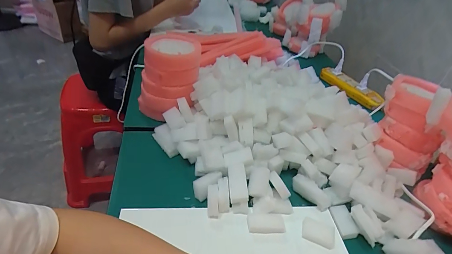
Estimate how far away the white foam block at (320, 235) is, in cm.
37.1
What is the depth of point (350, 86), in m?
0.704
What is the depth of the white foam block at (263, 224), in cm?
37.3
